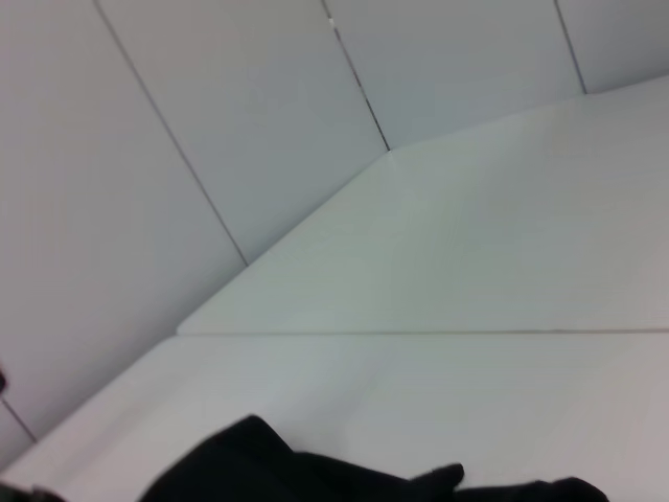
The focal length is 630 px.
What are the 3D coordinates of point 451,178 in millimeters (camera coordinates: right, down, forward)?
(161, -109, 922)

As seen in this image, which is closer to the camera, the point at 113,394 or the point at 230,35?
the point at 113,394

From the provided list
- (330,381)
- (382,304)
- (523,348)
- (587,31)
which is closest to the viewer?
(523,348)

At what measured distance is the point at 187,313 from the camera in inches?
38.54

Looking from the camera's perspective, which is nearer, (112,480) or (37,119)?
(112,480)

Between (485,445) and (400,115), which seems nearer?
(485,445)

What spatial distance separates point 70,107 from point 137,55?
0.432 ft

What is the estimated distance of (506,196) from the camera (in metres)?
0.757

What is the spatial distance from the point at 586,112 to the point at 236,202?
1.791ft

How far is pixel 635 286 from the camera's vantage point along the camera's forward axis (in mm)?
475

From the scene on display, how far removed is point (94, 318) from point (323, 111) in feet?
1.773

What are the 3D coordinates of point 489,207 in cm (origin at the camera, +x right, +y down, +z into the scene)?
(17.6, -5.4, 74.9)

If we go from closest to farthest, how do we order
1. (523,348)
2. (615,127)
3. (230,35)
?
1. (523,348)
2. (615,127)
3. (230,35)

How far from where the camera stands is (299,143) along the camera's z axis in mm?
1123

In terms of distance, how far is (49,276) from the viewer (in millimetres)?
858

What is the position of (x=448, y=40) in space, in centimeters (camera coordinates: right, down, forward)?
(17.7, -34.9, 104.4)

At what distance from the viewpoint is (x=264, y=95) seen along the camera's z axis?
108.2 centimetres

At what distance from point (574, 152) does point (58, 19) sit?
705 millimetres

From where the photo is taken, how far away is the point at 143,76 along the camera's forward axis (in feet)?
3.118

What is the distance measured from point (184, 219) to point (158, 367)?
0.851 ft

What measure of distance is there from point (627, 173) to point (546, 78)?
0.383m

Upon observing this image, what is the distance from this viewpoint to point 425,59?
3.572 feet

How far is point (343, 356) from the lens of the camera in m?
0.596
